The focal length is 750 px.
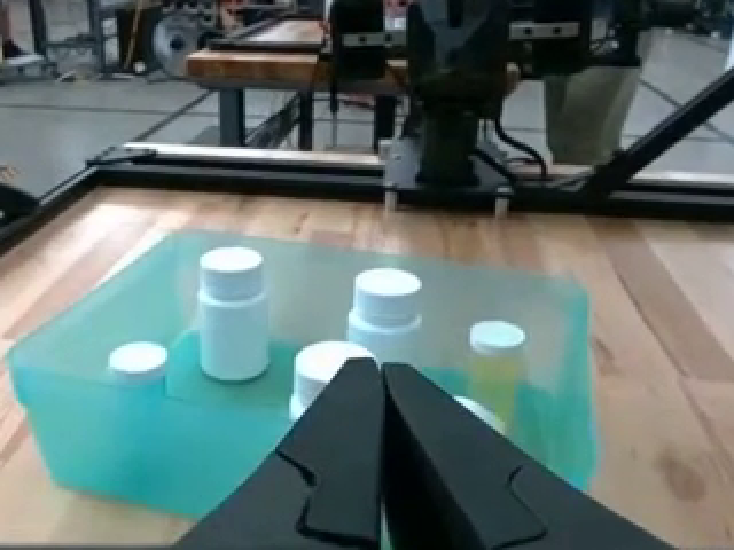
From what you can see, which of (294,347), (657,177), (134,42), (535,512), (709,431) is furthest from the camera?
(134,42)

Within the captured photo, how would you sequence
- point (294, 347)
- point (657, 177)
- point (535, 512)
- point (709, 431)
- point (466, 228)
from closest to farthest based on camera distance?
point (535, 512) < point (709, 431) < point (294, 347) < point (466, 228) < point (657, 177)

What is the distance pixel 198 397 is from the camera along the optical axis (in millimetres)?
420

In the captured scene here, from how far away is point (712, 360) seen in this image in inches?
19.28

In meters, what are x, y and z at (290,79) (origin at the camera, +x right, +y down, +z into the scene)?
(-0.173, -0.435, 1.637)

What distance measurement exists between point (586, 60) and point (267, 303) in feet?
1.007

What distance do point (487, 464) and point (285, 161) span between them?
2.520 feet

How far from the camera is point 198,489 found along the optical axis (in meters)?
0.328

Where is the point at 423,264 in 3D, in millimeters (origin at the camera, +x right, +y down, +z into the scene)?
(34, -7, 467)

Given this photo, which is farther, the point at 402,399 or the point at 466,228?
the point at 466,228

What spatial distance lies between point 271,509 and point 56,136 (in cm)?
386.3

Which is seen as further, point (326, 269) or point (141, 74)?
point (141, 74)

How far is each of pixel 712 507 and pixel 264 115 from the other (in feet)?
7.269

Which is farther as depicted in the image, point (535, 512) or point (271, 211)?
point (271, 211)

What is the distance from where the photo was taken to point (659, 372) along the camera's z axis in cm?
47.4

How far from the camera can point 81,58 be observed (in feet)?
15.784

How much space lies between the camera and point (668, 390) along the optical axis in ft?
1.490

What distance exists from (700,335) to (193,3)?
3.977 m

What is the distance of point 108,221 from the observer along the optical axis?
67.7 centimetres

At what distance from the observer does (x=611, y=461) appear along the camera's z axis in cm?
38.7

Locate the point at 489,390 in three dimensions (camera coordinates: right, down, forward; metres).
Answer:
(0.061, 0.058, 0.378)

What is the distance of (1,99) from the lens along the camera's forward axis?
4.292m

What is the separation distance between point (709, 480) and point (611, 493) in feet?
0.179
